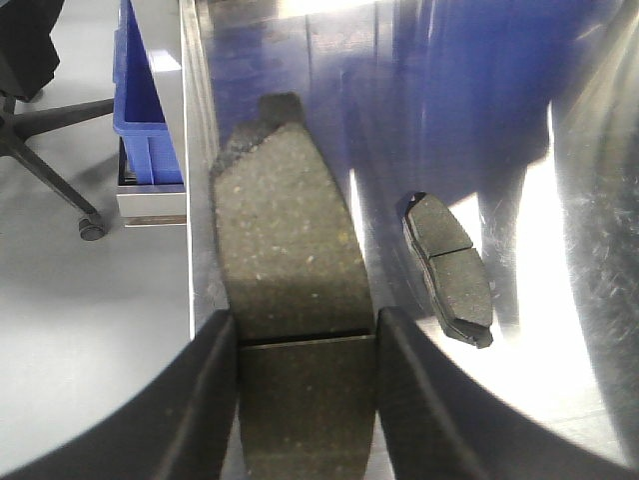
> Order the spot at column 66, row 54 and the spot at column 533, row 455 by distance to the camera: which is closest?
spot at column 533, row 455
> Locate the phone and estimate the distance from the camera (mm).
Not found.
